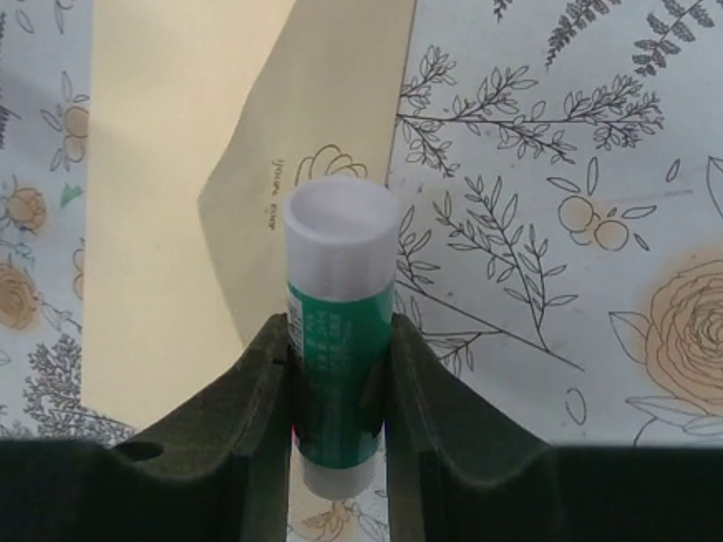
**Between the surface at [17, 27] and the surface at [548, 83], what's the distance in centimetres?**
18.5

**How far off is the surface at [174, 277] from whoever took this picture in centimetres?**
22.5

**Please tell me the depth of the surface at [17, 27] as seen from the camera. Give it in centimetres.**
22.6

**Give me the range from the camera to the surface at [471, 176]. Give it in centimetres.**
18.0

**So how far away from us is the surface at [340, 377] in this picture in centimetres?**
11.8

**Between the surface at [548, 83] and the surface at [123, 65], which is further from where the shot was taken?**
surface at [123, 65]

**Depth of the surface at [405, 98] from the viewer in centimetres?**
18.2

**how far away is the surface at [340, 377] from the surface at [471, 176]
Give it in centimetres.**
8.4

